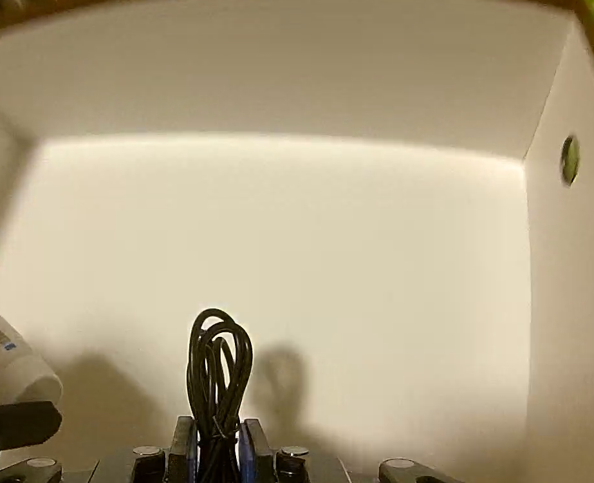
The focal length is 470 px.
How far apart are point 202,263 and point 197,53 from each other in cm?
10.4

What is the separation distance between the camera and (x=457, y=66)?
19.8cm

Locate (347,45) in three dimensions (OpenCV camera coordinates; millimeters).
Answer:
(24, -87, 201)

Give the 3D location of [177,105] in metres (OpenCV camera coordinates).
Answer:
(-0.063, -0.076, 0.254)

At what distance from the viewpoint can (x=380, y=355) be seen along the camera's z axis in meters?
0.21

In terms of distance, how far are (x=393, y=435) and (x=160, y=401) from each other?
0.348 feet

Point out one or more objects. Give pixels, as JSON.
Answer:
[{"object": "coiled black cable", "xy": [219, 366]}]

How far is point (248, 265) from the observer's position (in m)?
0.23

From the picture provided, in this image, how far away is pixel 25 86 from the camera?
245 millimetres

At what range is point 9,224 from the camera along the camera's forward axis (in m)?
0.27

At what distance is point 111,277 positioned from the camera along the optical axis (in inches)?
9.46

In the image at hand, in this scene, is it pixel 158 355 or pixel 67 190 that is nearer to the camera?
pixel 158 355

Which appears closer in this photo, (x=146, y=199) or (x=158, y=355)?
(x=158, y=355)

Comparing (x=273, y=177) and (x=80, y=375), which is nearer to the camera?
(x=80, y=375)

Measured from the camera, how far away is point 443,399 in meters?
0.19

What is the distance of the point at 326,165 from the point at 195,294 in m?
0.10

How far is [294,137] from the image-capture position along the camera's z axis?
265mm

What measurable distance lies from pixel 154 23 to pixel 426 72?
0.406ft
